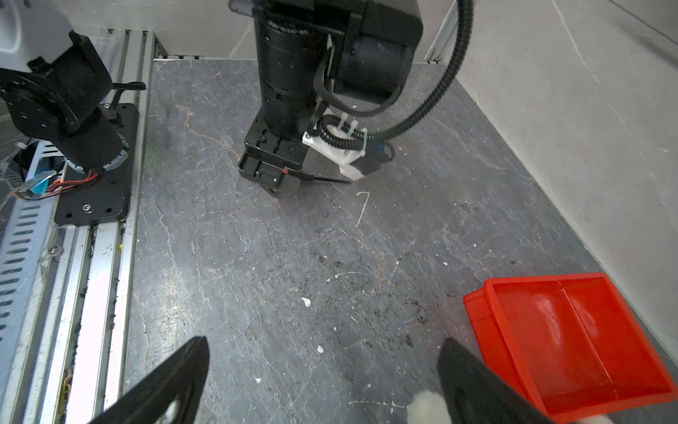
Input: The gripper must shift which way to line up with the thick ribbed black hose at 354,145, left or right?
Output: right
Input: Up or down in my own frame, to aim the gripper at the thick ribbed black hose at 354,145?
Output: up
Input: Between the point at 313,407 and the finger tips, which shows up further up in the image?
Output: the finger tips
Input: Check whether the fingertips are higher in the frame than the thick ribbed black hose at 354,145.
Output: no
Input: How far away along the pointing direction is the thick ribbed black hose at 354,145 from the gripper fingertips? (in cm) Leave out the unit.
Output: 16.5
